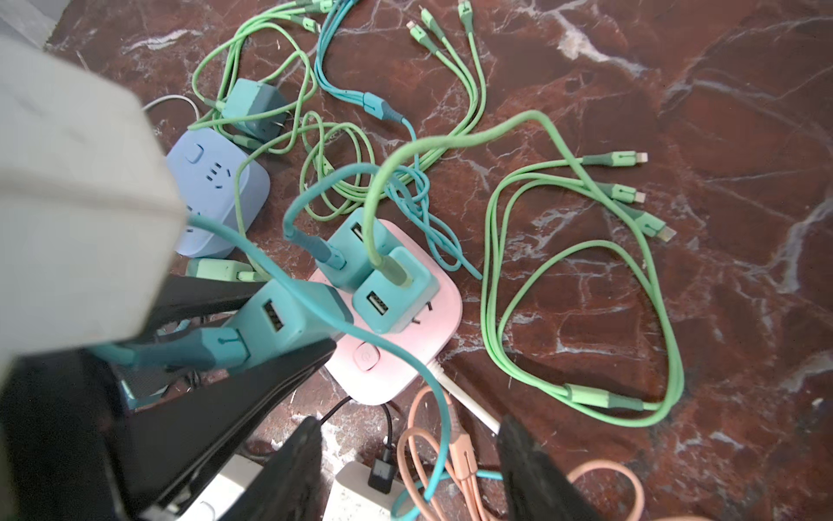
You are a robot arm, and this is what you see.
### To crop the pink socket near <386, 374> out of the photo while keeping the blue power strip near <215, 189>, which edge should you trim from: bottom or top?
bottom

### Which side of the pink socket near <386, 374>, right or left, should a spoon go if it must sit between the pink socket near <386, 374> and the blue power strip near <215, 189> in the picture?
left

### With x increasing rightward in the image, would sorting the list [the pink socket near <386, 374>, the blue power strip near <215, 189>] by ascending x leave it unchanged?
no

